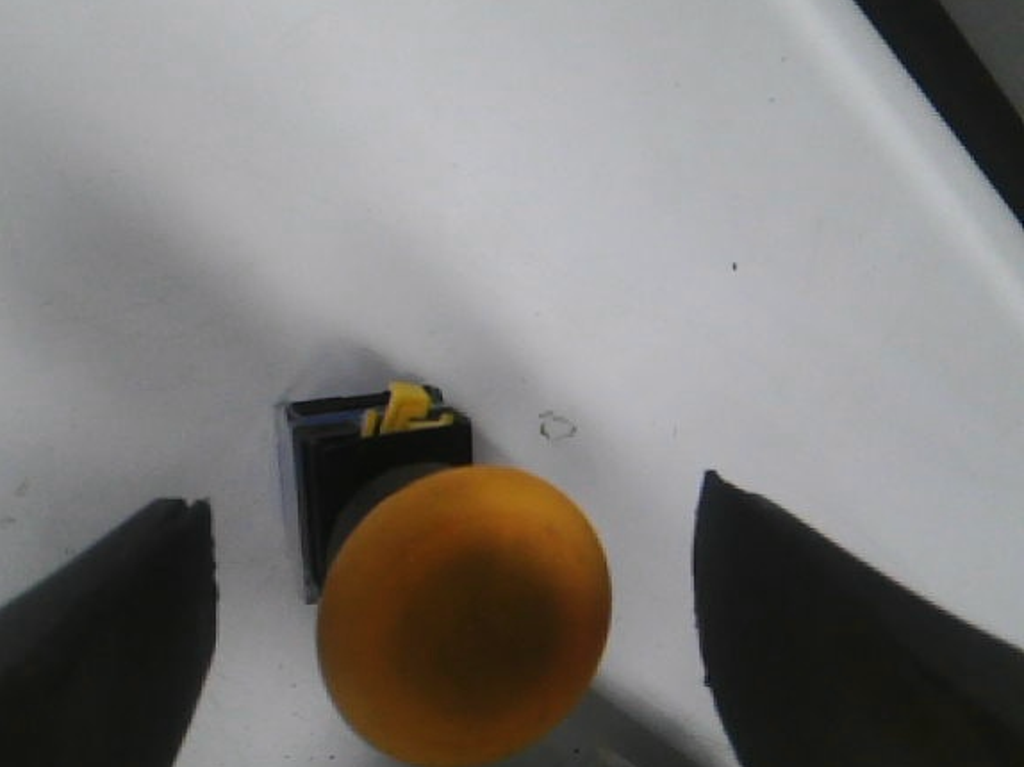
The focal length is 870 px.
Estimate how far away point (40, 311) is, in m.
0.155
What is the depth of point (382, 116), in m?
0.170
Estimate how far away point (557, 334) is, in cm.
18.8
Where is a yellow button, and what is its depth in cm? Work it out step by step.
Position in the image: (466, 605)
Endpoints: (463, 468), (463, 766)
Apparent size = 766 - 468 = 298 px
Physical size ≈ 3.7 cm
Depth = focal length × physical size / apparent size = 870 × 3.7 / 298 = 10.8 cm
